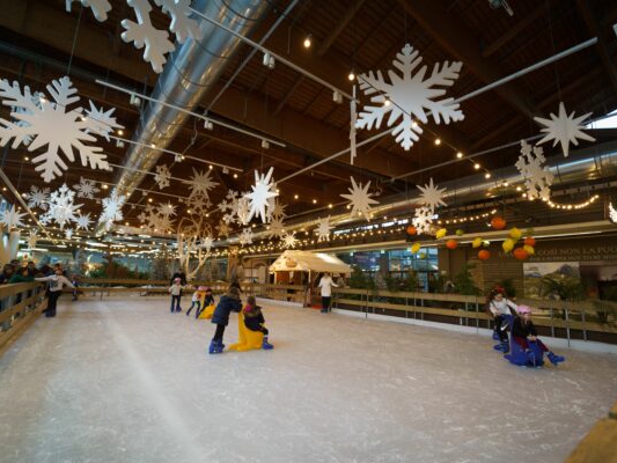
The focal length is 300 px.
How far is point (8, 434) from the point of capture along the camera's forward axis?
2.25 meters

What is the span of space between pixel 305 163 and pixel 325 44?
474 cm

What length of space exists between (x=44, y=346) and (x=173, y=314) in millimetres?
4321

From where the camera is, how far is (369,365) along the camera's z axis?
4.28 meters

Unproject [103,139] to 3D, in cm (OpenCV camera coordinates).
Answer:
(-572, -257, 855)

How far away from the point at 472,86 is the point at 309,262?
789 cm

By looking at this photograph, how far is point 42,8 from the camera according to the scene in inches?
174

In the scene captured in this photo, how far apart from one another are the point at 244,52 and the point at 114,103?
3.05 meters

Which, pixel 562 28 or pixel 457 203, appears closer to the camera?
pixel 562 28

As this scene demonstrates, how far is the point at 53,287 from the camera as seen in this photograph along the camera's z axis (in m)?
7.75

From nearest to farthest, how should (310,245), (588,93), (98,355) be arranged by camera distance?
(98,355) < (588,93) < (310,245)

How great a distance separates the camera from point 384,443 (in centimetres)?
226

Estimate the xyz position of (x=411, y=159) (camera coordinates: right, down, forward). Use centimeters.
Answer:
(324, -227, 943)

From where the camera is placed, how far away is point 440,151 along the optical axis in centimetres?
848

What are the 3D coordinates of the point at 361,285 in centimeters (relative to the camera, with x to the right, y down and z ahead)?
(180, 180, 1008)

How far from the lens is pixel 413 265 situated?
1693 centimetres

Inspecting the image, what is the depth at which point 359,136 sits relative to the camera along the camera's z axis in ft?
26.2

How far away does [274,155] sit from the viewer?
29.1 ft

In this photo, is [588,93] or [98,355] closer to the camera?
[98,355]

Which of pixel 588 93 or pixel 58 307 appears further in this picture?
pixel 58 307

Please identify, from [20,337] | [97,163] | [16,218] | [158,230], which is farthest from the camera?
[158,230]

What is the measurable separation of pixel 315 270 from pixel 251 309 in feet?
22.1

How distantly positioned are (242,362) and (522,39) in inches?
273
